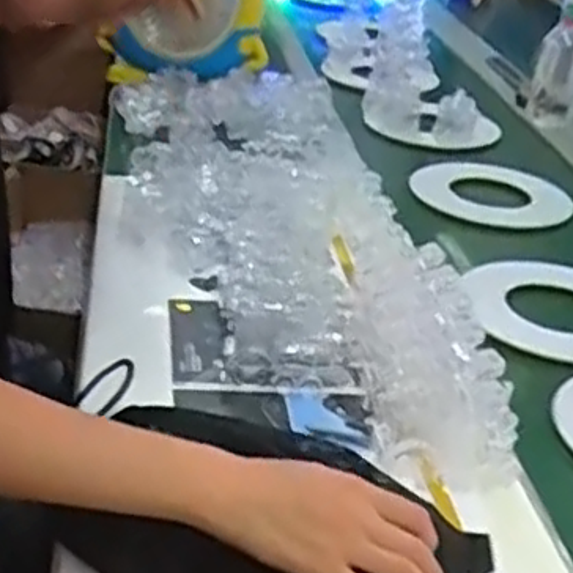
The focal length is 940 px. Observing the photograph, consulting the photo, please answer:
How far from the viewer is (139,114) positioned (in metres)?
1.286

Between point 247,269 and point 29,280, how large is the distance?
0.877 metres

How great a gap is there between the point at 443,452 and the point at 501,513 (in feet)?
0.194

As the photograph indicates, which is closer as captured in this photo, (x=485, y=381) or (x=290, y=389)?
(x=485, y=381)

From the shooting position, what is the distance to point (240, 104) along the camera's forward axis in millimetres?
1275

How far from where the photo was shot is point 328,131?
1.132 meters

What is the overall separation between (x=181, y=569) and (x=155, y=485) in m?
0.078

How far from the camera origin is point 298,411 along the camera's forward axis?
0.777 metres

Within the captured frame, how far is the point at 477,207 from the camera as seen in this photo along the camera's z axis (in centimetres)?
121.8

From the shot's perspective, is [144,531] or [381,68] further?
[381,68]

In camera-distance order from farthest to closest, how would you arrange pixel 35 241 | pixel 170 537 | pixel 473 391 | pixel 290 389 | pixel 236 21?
pixel 35 241 → pixel 236 21 → pixel 290 389 → pixel 473 391 → pixel 170 537

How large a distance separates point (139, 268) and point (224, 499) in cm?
48.7

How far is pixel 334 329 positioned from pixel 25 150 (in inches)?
45.03

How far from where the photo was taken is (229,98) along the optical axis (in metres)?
1.282

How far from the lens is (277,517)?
517 millimetres

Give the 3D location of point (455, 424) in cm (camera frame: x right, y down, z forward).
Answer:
(12.0, 10.0, 68.8)

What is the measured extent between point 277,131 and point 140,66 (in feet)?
1.088

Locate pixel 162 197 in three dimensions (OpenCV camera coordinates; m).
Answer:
(-0.136, -0.096, 1.023)

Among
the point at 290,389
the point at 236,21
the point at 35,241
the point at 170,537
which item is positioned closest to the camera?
the point at 170,537

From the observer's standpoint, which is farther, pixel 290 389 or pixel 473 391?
pixel 290 389

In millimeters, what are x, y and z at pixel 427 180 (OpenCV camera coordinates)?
(177, -134, 1251)

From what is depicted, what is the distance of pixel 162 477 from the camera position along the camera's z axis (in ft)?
1.700

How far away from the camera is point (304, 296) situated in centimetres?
78.1
